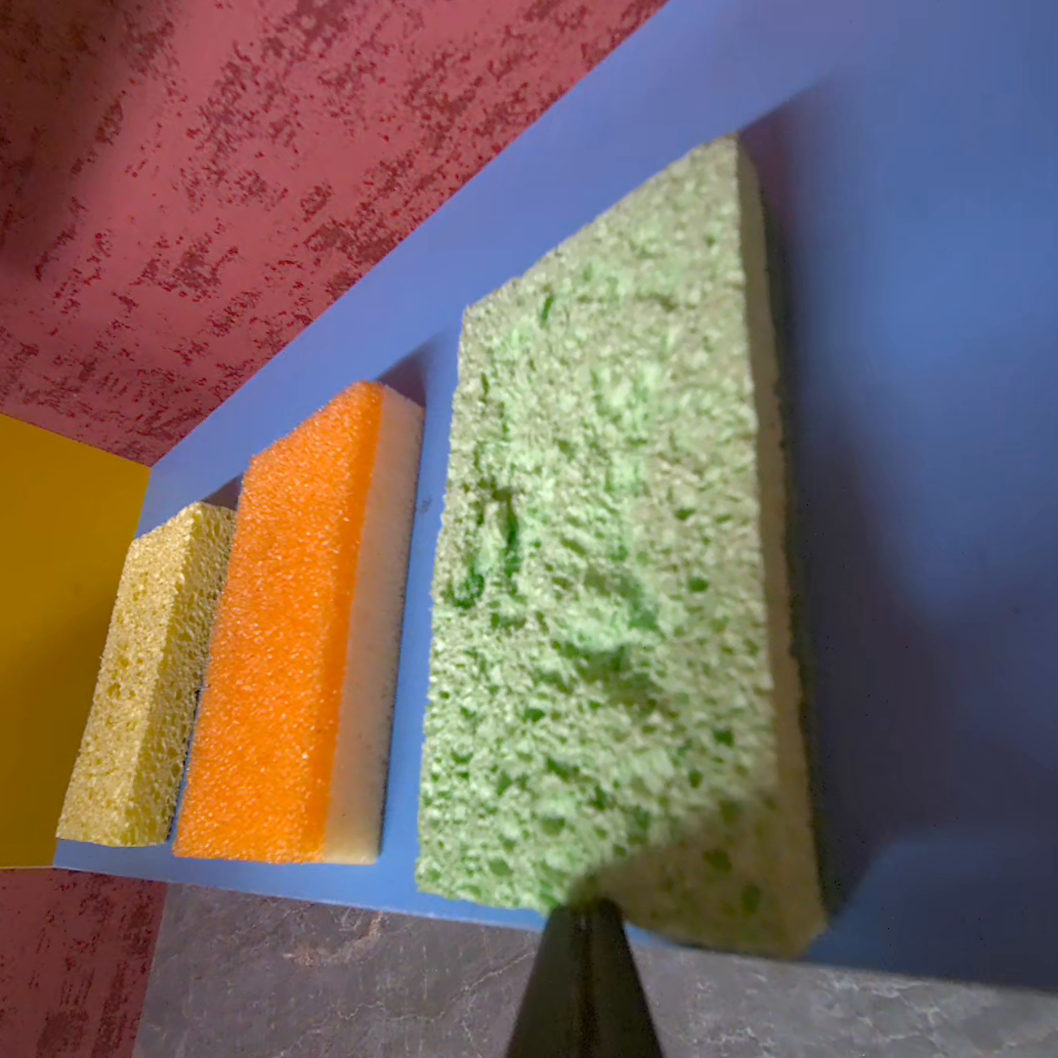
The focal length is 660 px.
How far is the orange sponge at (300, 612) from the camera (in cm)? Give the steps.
Real span ≈ 11.3 cm
Opposite edges: (275, 862), (321, 410)
Span in pixels = √((321 − 275)² + (862 − 410)²) = 454 px
Depth = focal length × real span / span in pixels = 660 × 11.3 / 454 = 16.4 cm
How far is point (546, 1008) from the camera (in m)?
0.074
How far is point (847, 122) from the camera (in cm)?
11.9
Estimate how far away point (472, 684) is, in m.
0.117
